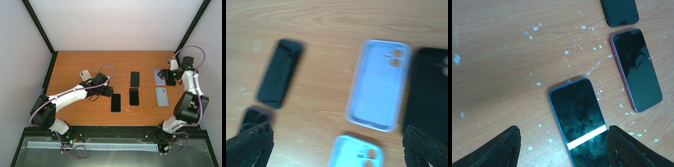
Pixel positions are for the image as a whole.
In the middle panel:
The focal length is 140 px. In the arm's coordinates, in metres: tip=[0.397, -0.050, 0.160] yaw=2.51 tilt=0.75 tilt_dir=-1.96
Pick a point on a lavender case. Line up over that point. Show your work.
Lavender case: pixel (378, 85)
Spot straight below the gripper: (358, 121)
Error right in the image: about 0.037 m
Error up in the image: about 0.061 m
Image right, in the arm's axes = (cos(yaw), sin(yaw)) = (cos(2.51), sin(2.51)) = (-0.807, 0.590)
Image up, in the arm's axes = (-sin(yaw), cos(yaw)) = (-0.590, -0.807)
Move = error right * image right + error up * image up = 0.037 * (-0.807, 0.590) + 0.061 * (-0.590, -0.807) = (-0.066, -0.027) m
Target = tip + move = (0.397, -0.050) + (-0.066, -0.027) = (0.331, -0.077) m
Distance to move = sqrt((-0.066)^2 + (-0.027)^2) = 0.071 m
Lined up before the move (within 0.02 m)? 0.071 >= 0.02, so no
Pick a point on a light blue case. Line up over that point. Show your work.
Light blue case: pixel (355, 153)
Spot straight below the gripper: (358, 121)
Error right in the image: about -0.006 m
Error up in the image: about -0.051 m
Image right, in the arm's axes = (cos(yaw), sin(yaw)) = (cos(2.51), sin(2.51)) = (-0.807, 0.590)
Image up, in the arm's axes = (-sin(yaw), cos(yaw)) = (-0.590, -0.807)
Move = error right * image right + error up * image up = -0.006 * (-0.807, 0.590) + (-0.051) * (-0.590, -0.807) = (0.035, 0.038) m
Target = tip + move = (0.397, -0.050) + (0.035, 0.038) = (0.432, -0.012) m
Distance to move = sqrt(0.035^2 + 0.038^2) = 0.052 m
Lined up before the move (within 0.02 m)? 0.052 >= 0.02, so no
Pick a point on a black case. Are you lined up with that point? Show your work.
Black case: pixel (429, 93)
Spot straight below the gripper: (358, 121)
Error right in the image: about 0.114 m
Error up in the image: about 0.042 m
Image right, in the arm's axes = (cos(yaw), sin(yaw)) = (cos(2.51), sin(2.51)) = (-0.807, 0.590)
Image up, in the arm's axes = (-sin(yaw), cos(yaw)) = (-0.590, -0.807)
Move = error right * image right + error up * image up = 0.114 * (-0.807, 0.590) + 0.042 * (-0.590, -0.807) = (-0.117, 0.033) m
Target = tip + move = (0.397, -0.050) + (-0.117, 0.033) = (0.280, -0.017) m
Distance to move = sqrt((-0.117)^2 + 0.033^2) = 0.122 m
Lined up (within 0.02 m)? 0.122 >= 0.02, so no
